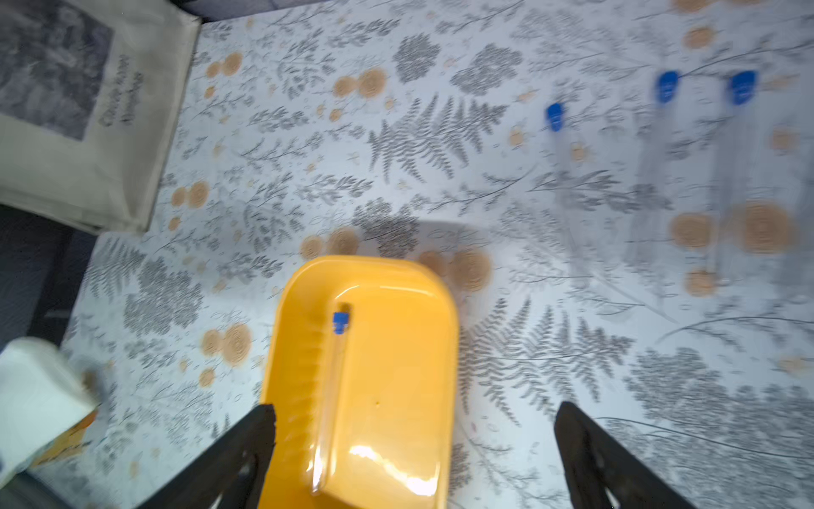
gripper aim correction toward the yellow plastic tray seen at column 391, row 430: left by 1.9 cm, down by 16.5 cm
